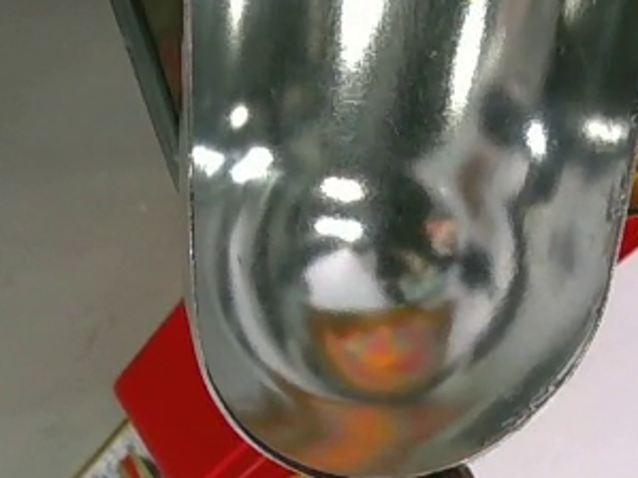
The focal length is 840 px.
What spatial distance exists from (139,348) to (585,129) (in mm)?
225

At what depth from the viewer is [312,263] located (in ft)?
0.401

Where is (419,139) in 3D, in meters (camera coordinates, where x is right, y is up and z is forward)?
(0.014, 0.014, 0.118)

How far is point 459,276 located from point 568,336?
0.021m

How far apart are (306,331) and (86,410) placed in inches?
9.29

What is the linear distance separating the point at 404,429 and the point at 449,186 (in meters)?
0.036

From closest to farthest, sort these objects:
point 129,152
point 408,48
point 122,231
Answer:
1. point 408,48
2. point 129,152
3. point 122,231

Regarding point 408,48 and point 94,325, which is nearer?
point 408,48

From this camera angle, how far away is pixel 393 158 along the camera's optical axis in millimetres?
119

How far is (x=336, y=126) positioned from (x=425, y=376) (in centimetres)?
3.8

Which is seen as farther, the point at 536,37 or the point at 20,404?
the point at 20,404

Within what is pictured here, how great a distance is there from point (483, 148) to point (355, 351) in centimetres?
3.4

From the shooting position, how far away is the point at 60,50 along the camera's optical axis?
168mm

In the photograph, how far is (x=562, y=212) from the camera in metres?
0.122

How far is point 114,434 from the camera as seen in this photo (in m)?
0.375

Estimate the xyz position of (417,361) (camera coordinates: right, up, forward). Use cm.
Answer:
(1.4, -1.8, 12.1)

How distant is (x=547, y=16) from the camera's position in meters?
0.114

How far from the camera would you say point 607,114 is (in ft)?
0.396

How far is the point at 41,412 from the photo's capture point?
1.023 ft

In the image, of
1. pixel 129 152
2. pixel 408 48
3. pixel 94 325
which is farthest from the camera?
pixel 94 325

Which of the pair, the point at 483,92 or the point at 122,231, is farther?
the point at 122,231

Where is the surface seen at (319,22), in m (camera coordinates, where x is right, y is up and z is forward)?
(0.000, 0.028, 0.115)

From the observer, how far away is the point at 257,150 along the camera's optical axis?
12.3cm
